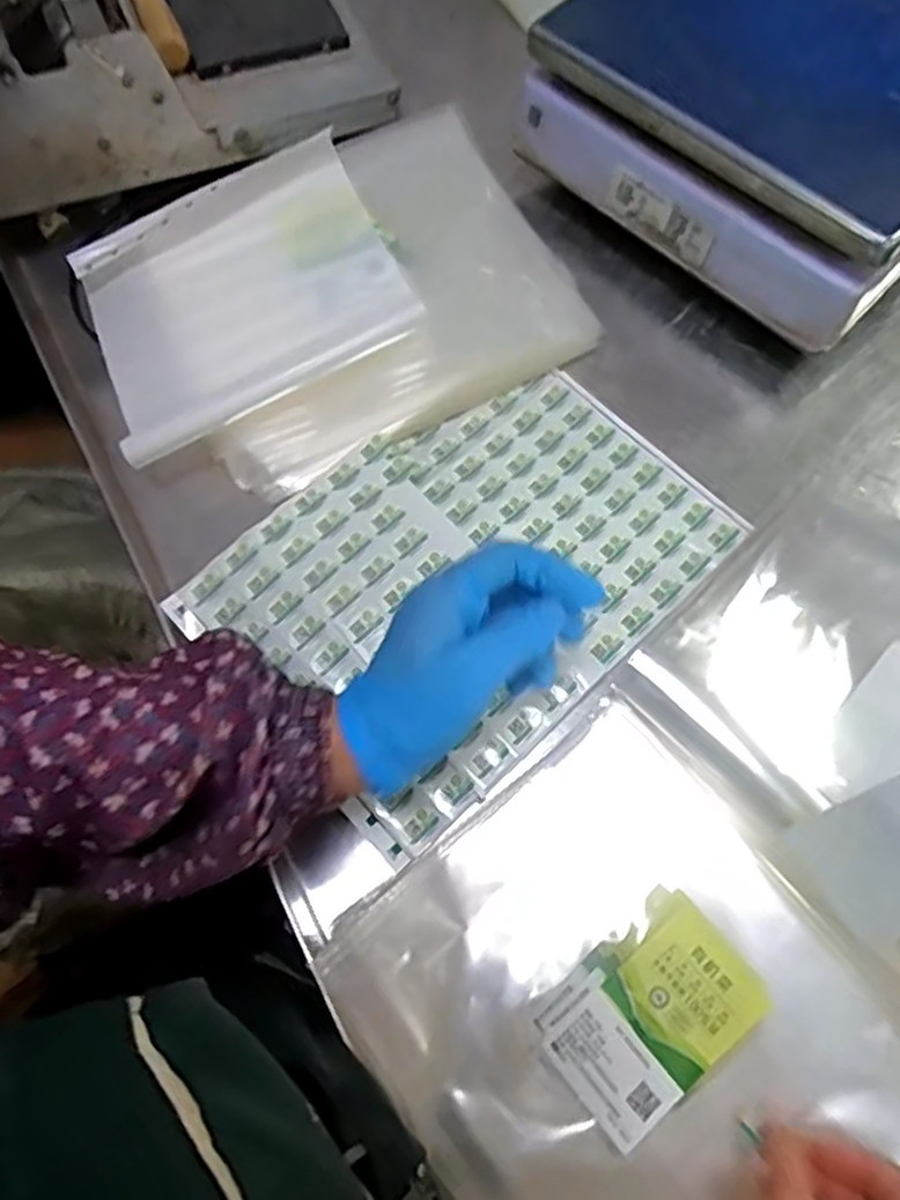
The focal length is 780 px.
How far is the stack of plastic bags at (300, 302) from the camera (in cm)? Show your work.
Endpoints: (122, 453), (548, 248)
Actual span ≈ 34.2 cm
Span in the image = √((548 − 122)² + (453 − 248)²) = 473 px
Depth = focal length × actual span / span in the image = 780 × 34.2 / 473 = 56.4 cm
